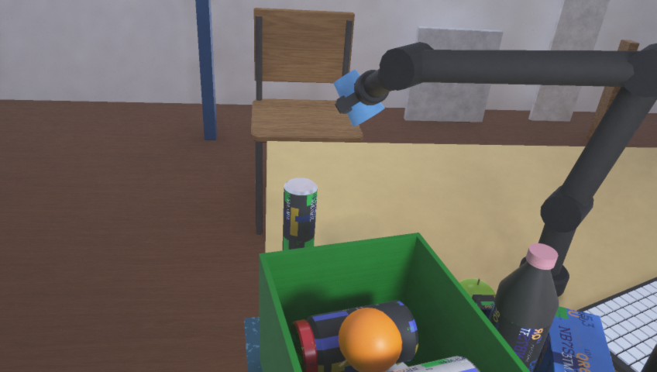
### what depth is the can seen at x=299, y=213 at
760 mm

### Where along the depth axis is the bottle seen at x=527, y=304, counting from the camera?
532 mm

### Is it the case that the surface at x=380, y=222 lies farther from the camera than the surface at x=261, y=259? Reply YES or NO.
YES

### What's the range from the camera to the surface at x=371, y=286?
617 mm

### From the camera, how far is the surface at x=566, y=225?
706 mm

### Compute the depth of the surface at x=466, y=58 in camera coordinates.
640 mm

